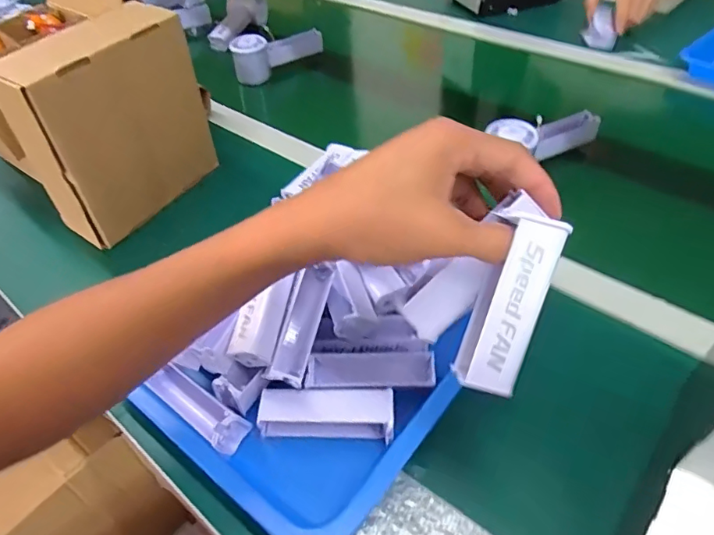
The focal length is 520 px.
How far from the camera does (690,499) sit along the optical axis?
0.964 feet

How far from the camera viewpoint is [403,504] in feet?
1.196

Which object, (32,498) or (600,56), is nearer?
(32,498)

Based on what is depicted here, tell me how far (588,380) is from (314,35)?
72.3 cm

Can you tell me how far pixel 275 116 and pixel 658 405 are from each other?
2.435 ft

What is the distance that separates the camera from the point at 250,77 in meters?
0.838

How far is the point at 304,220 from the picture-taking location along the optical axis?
0.859ft

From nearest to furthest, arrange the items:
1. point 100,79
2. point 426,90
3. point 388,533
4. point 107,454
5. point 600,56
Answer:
point 388,533, point 100,79, point 107,454, point 600,56, point 426,90

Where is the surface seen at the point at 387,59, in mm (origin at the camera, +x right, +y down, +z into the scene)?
(100, -689, 1734)

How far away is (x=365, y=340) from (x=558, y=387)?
155 mm

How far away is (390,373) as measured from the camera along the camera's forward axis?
41.6 centimetres

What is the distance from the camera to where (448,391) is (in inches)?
15.39

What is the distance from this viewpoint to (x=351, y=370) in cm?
41.6

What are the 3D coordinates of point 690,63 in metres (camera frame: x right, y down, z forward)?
(0.492, -0.301, 0.793)

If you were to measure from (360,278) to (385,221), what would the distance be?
181 mm

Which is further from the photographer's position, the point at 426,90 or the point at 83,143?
the point at 426,90

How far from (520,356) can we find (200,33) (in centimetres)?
106.7

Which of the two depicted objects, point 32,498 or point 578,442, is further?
point 32,498

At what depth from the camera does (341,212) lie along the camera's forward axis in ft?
0.857

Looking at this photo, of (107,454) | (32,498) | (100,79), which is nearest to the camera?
(100,79)

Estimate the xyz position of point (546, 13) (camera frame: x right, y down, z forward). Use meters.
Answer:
(0.360, -0.483, 1.009)

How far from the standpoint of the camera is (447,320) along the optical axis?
31.4 centimetres

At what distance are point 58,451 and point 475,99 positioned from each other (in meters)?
0.960
